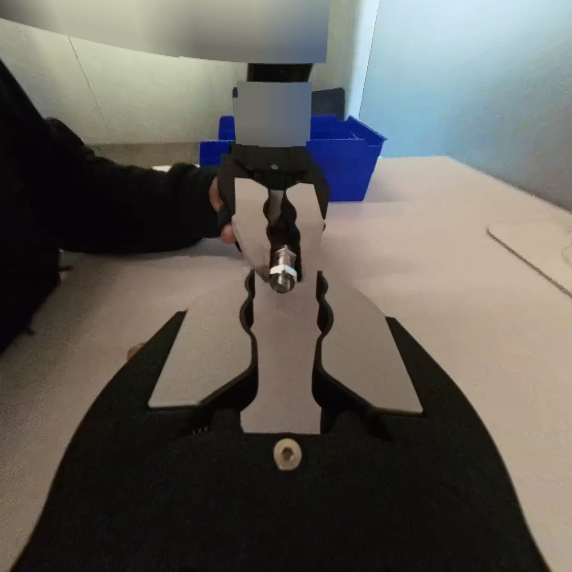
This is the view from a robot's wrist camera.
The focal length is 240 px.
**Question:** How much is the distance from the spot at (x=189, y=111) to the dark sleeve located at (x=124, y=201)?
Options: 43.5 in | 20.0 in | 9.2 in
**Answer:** 43.5 in

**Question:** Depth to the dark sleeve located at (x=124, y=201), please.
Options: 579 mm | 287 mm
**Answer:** 287 mm

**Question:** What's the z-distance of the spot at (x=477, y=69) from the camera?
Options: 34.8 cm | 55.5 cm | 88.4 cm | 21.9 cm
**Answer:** 55.5 cm

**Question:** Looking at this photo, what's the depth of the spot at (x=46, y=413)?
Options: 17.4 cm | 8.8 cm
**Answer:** 17.4 cm

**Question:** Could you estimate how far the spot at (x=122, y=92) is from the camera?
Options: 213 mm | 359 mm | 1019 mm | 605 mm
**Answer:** 1019 mm

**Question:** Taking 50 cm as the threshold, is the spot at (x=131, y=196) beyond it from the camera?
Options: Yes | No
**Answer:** No

